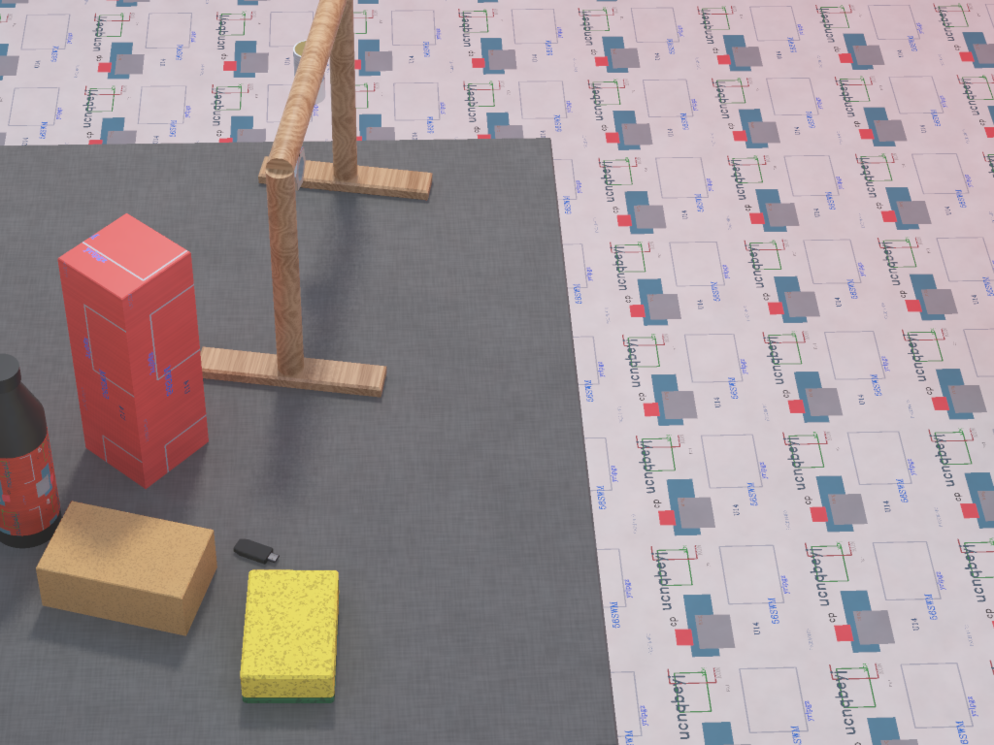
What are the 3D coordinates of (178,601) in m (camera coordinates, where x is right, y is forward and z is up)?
(-0.239, 1.693, -0.172)

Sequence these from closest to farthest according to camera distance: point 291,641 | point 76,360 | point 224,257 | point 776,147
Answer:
1. point 291,641
2. point 76,360
3. point 224,257
4. point 776,147

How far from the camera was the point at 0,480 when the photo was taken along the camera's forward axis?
172.7 centimetres

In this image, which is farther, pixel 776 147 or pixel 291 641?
pixel 776 147

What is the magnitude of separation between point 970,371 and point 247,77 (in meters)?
1.289

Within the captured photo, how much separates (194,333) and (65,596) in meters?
0.229

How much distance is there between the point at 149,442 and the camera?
1801 mm

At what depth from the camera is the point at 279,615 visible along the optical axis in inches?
66.77

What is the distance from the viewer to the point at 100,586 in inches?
67.06

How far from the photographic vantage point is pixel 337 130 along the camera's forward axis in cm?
206.1

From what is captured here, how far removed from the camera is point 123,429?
5.894 ft

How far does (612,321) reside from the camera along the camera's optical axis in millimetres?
3321

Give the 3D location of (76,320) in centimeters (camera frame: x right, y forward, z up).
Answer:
(-32.7, 175.0, 4.0)

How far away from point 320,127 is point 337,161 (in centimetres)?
156.9

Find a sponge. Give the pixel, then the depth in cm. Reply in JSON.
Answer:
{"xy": [290, 636], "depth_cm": 168.1}

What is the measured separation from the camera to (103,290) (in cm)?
169.5

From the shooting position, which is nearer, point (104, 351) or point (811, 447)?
point (104, 351)

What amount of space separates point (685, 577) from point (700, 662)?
0.464 feet
